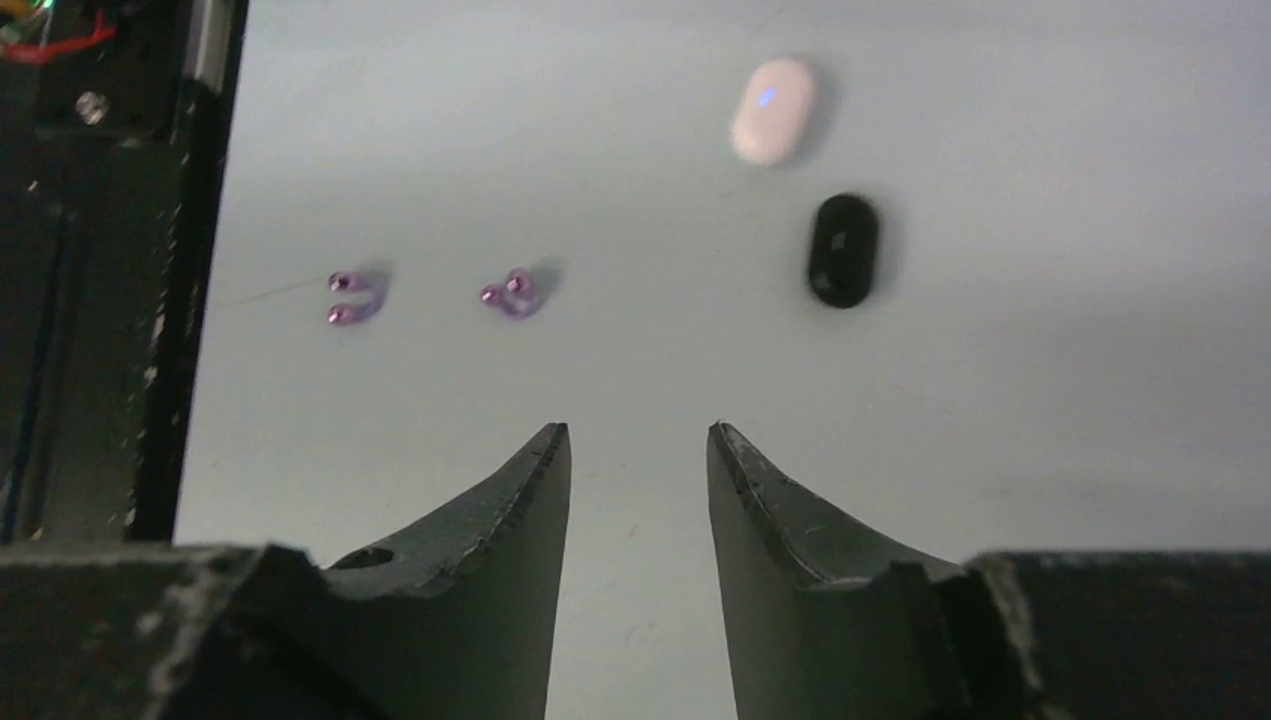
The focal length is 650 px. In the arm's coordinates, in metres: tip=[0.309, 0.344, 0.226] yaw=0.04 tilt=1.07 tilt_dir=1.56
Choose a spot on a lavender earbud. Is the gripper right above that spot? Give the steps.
Lavender earbud: pixel (346, 314)
Where the gripper would land: (607, 463)
Error right in the image ≈ -0.144 m
Error up in the image ≈ 0.081 m
Image right, in the arm's axes = (cos(yaw), sin(yaw)) = (cos(0.04), sin(0.04)) = (0.999, 0.040)
Image up, in the arm's axes = (-sin(yaw), cos(yaw)) = (-0.040, 0.999)
Move = error right * image right + error up * image up = -0.144 * (0.999, 0.040) + 0.081 * (-0.040, 0.999) = (-0.147, 0.075) m
New position = tip + move = (0.309, 0.344) + (-0.147, 0.075) = (0.162, 0.419) m
Length of the move = sqrt((-0.147)^2 + 0.075^2) = 0.165 m
Lined up (within 0.02 m)? 0.165 >= 0.02, so no
